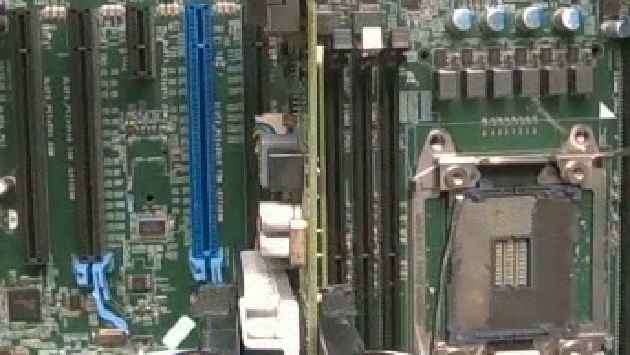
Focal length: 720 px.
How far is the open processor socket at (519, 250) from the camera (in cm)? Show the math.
True span ≈ 7.5 cm
Edges: (418, 253), (608, 248)
Span in the image = √((608 - 418)² + (253 - 248)²) = 190 px
Distance = focal length × true span / span in the image = 720 × 7.5 / 190 = 28.4 cm
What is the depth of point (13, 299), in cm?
26.0
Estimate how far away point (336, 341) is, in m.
0.124
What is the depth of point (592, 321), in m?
0.276
